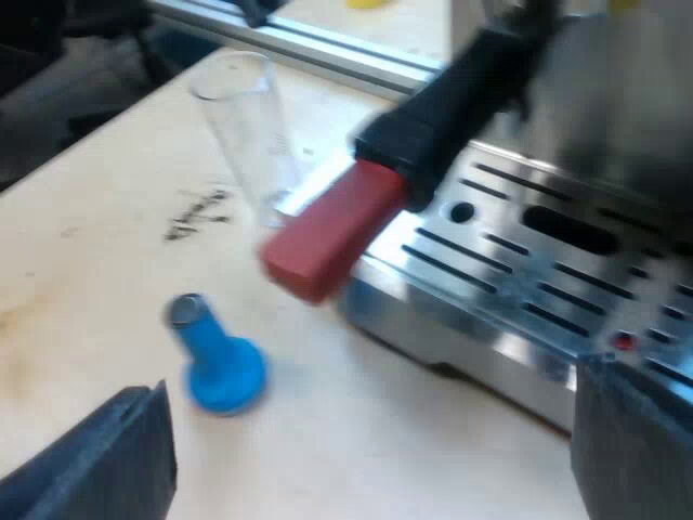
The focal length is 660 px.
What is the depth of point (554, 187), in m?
0.381
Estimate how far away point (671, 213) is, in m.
0.351
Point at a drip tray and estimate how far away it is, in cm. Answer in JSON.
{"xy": [527, 271], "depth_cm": 34.4}
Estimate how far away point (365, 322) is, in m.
0.389
